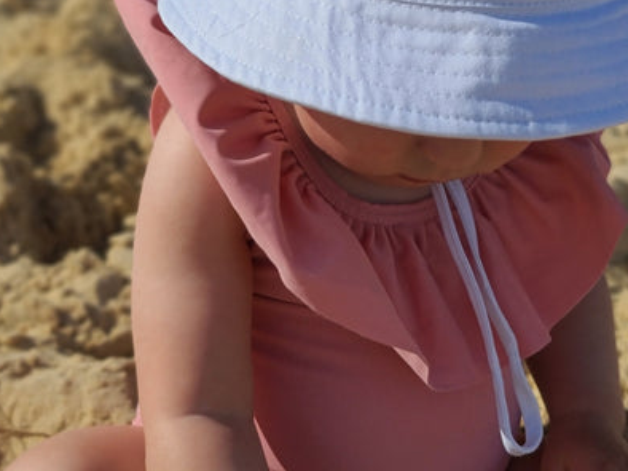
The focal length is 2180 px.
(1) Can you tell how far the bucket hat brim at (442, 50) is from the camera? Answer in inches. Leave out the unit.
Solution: 35.3
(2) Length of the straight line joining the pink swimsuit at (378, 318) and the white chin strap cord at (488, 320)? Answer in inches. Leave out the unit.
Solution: 2.4
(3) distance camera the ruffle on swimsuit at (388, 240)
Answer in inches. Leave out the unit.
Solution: 40.4
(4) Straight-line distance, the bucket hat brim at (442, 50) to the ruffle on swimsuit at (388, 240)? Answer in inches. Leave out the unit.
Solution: 6.2
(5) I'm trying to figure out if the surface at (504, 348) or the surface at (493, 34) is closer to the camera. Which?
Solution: surface at (493, 34)
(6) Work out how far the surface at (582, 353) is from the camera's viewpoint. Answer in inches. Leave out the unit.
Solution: 43.5
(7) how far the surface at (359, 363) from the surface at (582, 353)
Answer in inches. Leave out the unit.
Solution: 5.2
